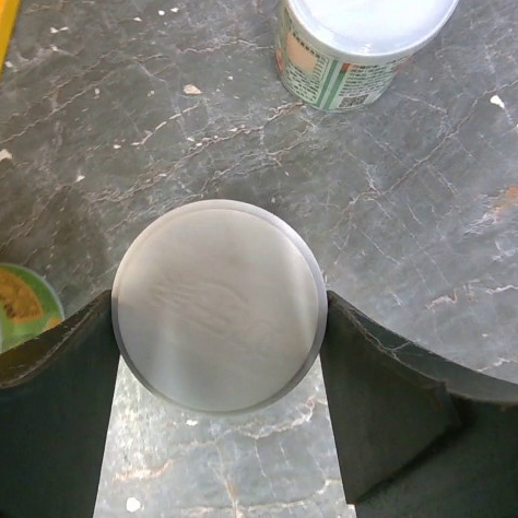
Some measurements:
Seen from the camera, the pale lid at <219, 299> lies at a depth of 12.6 cm.
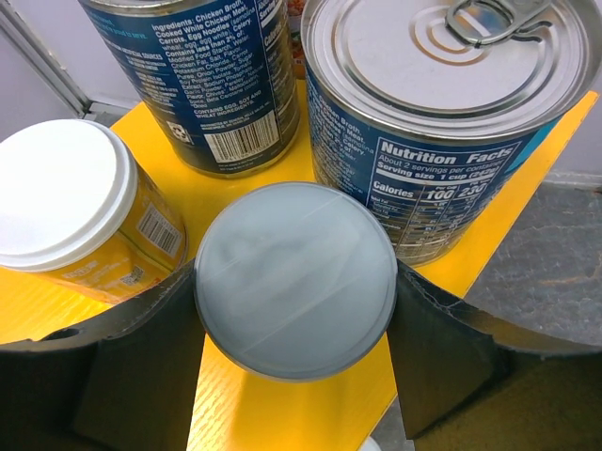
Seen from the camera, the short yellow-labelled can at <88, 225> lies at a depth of 13.2 cm.
